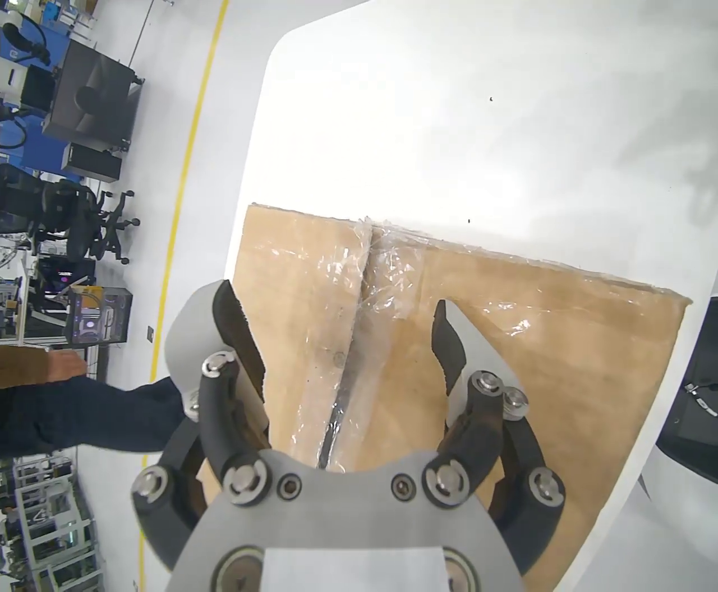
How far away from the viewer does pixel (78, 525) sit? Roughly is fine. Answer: About 9 ft
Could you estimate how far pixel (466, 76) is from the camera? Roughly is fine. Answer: About 1 ft
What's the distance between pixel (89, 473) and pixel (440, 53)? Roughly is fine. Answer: About 16 ft
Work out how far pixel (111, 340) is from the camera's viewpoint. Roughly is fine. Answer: About 7 ft
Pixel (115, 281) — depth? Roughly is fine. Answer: About 8 ft
